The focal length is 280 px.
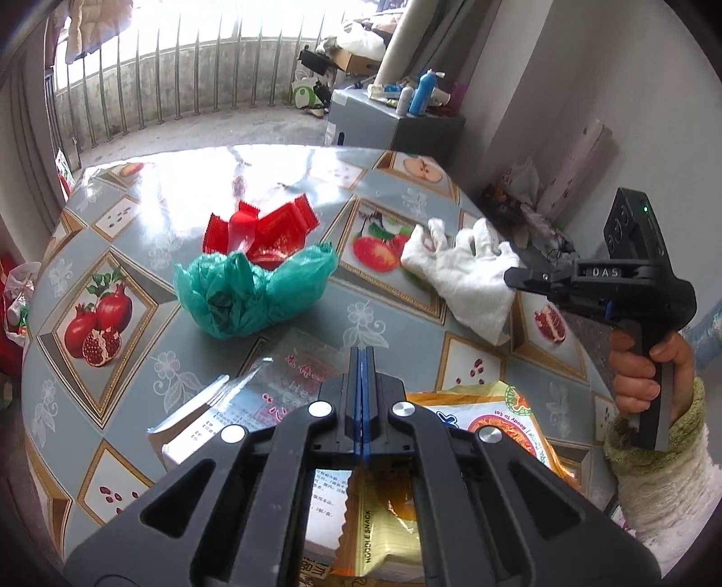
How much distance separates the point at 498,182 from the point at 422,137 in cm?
63.5

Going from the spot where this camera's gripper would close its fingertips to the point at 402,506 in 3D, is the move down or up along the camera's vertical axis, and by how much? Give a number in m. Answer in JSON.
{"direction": "down", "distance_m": 0.039}

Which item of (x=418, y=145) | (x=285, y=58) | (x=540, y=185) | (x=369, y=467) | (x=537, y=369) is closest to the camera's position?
(x=369, y=467)

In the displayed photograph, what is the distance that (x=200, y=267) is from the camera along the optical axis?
0.161 meters

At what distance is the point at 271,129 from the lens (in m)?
1.462

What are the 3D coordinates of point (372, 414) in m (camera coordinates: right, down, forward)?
(0.003, 0.039, 0.079)

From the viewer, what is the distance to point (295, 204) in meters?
0.245

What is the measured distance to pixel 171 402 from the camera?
0.485 ft

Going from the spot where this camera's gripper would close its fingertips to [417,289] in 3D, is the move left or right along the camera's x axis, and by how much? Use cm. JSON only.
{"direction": "right", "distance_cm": 5.2}

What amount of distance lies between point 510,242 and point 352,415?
139.6 centimetres

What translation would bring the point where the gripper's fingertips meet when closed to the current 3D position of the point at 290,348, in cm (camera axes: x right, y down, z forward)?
(-5.3, 1.0, 6.7)

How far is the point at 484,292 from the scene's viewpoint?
0.232 metres

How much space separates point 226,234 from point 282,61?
7.122ft

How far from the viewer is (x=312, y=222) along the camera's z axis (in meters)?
0.241

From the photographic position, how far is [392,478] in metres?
0.075

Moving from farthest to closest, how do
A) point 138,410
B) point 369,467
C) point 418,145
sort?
point 418,145 → point 138,410 → point 369,467

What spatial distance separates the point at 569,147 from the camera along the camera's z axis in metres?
1.134

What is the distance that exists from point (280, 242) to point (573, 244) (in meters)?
1.804

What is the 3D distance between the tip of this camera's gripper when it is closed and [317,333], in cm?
8.7

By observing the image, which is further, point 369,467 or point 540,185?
point 540,185

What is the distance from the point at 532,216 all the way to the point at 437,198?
1226mm

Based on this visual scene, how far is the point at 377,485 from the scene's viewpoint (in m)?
0.075

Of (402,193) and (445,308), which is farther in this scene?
(402,193)

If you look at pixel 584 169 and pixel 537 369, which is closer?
pixel 537 369

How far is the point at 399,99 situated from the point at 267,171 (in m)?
0.858

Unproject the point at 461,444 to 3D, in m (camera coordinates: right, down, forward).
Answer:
(0.029, 0.046, 0.068)

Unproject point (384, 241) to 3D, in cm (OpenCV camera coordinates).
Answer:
(2.3, -4.9, 29.0)
